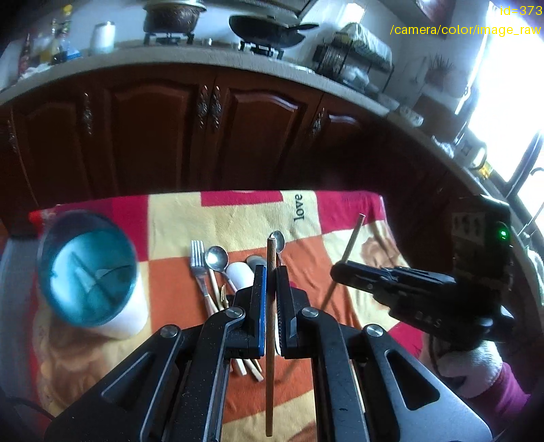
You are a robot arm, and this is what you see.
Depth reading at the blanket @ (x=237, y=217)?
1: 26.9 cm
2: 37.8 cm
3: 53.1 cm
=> 2: 37.8 cm
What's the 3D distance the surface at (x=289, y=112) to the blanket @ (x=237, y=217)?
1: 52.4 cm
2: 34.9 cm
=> 1: 52.4 cm
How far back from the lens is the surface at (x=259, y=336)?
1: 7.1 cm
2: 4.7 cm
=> 1: 7.1 cm
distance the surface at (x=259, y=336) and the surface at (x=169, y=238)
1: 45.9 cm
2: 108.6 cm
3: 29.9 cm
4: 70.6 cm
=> 3: 29.9 cm
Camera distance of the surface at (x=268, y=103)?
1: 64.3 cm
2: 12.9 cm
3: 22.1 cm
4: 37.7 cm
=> 1: 64.3 cm
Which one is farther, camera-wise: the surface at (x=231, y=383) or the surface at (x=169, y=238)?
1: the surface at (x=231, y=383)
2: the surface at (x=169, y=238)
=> 2: the surface at (x=169, y=238)
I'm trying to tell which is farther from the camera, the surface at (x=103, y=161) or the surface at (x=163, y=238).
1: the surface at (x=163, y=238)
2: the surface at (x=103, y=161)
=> 2: the surface at (x=103, y=161)
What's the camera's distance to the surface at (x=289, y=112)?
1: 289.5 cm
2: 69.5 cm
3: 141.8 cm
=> 2: 69.5 cm
